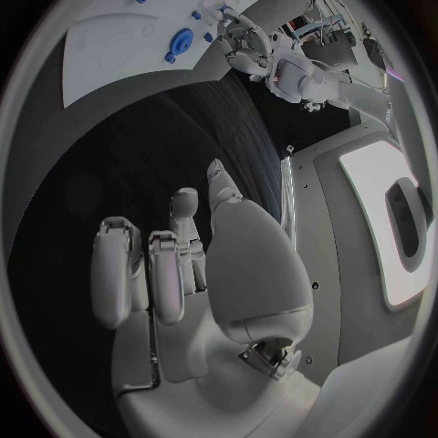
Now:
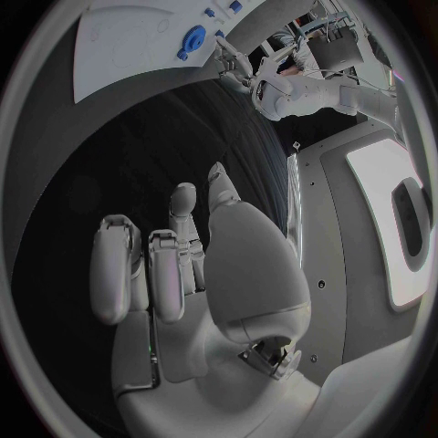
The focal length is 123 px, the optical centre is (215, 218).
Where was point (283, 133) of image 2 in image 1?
[277, 136]
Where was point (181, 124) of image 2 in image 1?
[173, 126]
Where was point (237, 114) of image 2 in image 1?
[231, 117]
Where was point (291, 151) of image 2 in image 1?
[285, 154]
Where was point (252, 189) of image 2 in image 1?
[244, 191]
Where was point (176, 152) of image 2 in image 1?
[167, 154]
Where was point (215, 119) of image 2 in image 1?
[208, 122]
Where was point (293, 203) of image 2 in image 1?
[286, 206]
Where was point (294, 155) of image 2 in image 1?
[287, 158]
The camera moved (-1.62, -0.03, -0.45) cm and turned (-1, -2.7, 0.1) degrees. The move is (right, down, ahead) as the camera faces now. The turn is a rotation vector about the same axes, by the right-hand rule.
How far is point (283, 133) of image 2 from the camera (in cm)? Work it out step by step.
Match in image 1: (277, 136)
Lens distortion: too large to triangulate
Depth by eye ≈ 232.9 cm
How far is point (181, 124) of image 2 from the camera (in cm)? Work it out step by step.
Match in image 1: (173, 126)
Lens distortion: too large to triangulate
Depth by eye ≈ 60.3 cm
